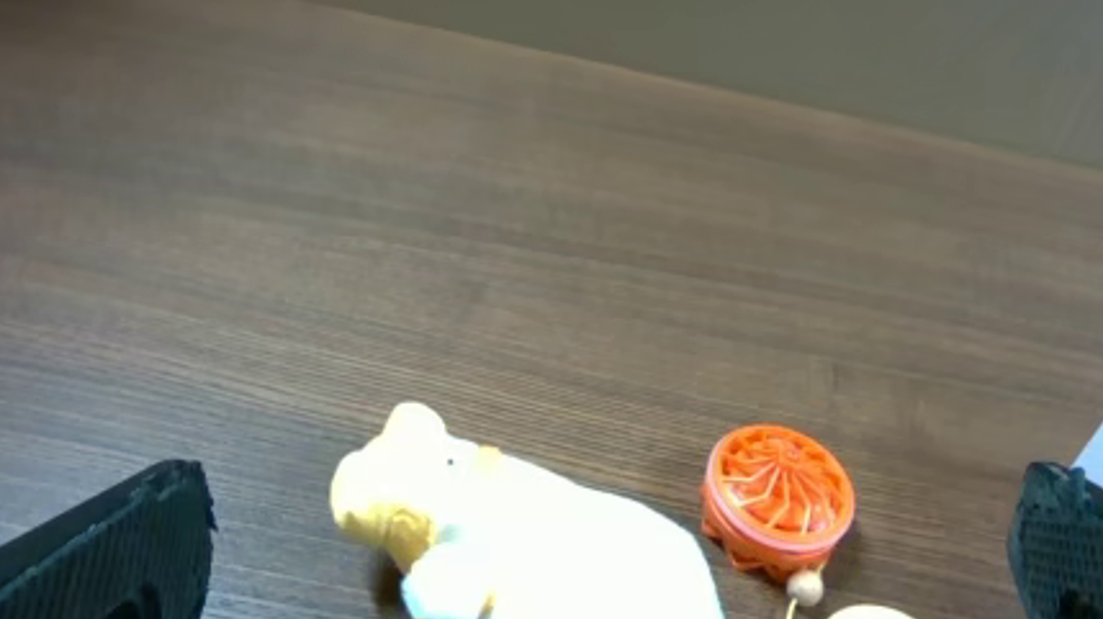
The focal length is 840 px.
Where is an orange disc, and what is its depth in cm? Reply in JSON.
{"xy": [777, 491], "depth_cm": 28.6}
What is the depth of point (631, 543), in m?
0.204
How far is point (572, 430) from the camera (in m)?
0.325
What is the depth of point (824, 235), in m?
0.477
